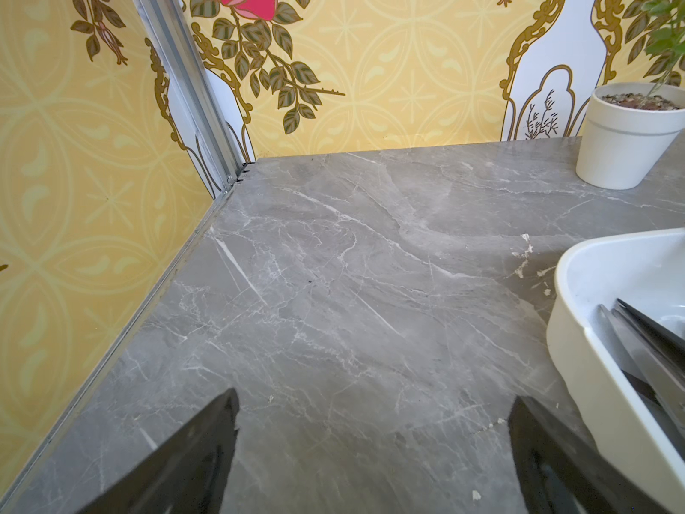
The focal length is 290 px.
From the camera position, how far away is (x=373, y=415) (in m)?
0.191

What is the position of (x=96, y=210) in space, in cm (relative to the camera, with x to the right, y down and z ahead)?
(-24.8, -4.5, 31.6)

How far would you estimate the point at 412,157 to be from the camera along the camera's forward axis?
1.403 ft

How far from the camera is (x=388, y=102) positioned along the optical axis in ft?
1.428

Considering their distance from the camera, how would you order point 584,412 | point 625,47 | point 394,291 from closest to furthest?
point 584,412 < point 394,291 < point 625,47

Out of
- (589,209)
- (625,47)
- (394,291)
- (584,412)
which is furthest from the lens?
(625,47)

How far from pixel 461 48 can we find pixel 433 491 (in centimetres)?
46.9

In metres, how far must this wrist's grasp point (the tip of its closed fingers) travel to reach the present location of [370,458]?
0.103

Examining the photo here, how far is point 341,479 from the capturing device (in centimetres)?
17.1

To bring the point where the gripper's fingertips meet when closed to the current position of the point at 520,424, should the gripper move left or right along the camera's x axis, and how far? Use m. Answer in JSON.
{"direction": "right", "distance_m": 0.046}

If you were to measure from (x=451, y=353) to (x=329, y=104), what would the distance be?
0.389m

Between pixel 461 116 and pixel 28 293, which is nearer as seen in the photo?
pixel 28 293

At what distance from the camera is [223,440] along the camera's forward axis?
9.3 centimetres

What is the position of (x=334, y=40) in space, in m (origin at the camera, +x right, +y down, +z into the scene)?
(-0.009, -0.282, 0.395)

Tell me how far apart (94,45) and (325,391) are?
0.399 m

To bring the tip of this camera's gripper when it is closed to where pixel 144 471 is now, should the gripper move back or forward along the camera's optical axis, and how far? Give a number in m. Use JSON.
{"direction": "back", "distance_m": 0.028}

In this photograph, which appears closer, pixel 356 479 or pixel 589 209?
pixel 356 479

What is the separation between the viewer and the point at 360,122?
1.506ft

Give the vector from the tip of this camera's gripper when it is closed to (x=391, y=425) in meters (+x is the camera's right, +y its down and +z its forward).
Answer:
(0.023, 0.053, 0.089)

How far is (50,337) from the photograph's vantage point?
0.906 ft

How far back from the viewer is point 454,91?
1.361ft

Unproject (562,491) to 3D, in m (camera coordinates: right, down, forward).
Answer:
(0.059, 0.059, 0.073)

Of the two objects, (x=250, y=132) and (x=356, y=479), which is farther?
(x=250, y=132)

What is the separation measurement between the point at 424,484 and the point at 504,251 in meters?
0.201

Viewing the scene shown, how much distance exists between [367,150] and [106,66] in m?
0.337

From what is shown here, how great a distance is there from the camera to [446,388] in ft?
0.635

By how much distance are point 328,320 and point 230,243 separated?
16.6cm
